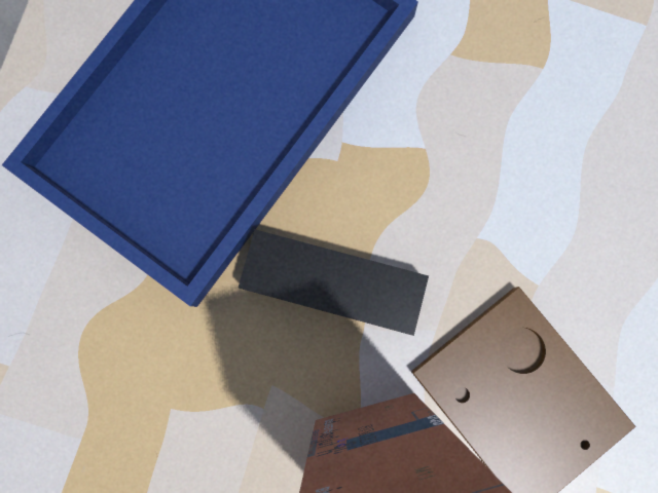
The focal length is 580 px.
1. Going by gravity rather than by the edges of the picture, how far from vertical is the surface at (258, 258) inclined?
around 90°
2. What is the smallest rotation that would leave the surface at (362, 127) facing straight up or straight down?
around 0°
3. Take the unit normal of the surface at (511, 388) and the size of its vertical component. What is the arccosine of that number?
around 0°
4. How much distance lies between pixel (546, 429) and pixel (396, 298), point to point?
around 0.11 m
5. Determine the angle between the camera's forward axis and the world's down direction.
around 7°
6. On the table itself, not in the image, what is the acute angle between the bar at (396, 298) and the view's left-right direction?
around 15°
